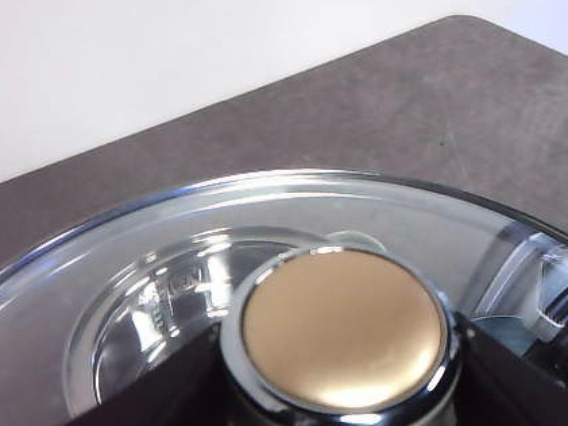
Q: Locate the lid and estimate the distance from the camera (cm).
A: (x=101, y=290), 18.4 cm
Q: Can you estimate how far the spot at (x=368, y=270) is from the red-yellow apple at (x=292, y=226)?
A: not in the image
